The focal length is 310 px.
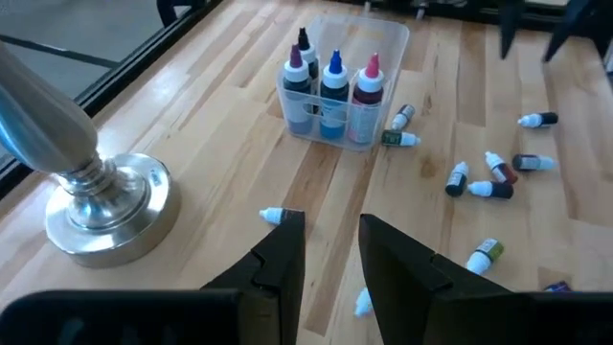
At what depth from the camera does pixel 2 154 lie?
1.279 feet

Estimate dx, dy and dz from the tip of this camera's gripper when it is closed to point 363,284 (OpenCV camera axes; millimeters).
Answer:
(43, 87, 192)

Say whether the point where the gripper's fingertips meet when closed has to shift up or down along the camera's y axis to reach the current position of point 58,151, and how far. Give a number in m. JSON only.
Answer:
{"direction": "up", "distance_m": 0.038}

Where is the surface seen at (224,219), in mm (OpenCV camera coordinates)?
(-94, 50, 346)

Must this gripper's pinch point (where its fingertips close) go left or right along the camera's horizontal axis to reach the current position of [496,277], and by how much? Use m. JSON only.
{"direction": "right", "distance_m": 0.174}

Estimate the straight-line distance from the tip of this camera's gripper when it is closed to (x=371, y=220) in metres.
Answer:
0.01

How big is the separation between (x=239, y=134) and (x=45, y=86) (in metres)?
0.22

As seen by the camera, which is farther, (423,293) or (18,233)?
(18,233)

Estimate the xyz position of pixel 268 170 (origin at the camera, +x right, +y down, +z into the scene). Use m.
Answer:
(-0.050, -0.006, 0.388)

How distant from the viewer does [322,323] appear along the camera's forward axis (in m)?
0.28

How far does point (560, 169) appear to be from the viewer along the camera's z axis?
14.98 inches

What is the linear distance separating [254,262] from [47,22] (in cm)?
305.3

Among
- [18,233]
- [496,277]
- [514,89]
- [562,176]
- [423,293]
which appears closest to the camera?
[423,293]

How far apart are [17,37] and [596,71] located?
301.0 cm

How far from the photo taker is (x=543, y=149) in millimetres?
399

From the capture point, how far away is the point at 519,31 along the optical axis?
22.79 inches

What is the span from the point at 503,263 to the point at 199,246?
312 mm

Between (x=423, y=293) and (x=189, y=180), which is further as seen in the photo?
(x=189, y=180)

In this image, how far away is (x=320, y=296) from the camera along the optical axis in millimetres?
294

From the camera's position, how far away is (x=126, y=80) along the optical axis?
49.2cm

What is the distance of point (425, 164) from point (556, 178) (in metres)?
0.15

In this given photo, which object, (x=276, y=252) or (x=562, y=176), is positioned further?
(x=562, y=176)

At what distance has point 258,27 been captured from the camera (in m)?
0.60

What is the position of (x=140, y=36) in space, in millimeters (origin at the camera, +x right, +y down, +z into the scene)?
(-1146, -940, 2090)

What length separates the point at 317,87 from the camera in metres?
0.37

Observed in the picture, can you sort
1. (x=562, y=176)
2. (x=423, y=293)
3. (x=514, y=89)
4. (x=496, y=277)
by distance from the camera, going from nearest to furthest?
(x=423, y=293) → (x=496, y=277) → (x=562, y=176) → (x=514, y=89)

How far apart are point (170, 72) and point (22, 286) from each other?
356mm
